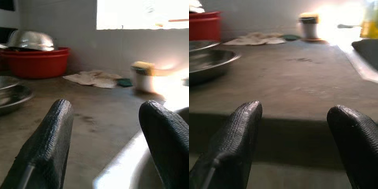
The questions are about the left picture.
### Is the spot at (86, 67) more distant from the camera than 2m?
no

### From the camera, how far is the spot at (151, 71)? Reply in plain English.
Along the camera's viewing axis, the spot at (151, 71) is 0.452m out.

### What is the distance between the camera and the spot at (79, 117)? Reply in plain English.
The camera is separated from the spot at (79, 117) by 0.326m.

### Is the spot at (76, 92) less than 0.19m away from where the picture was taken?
no

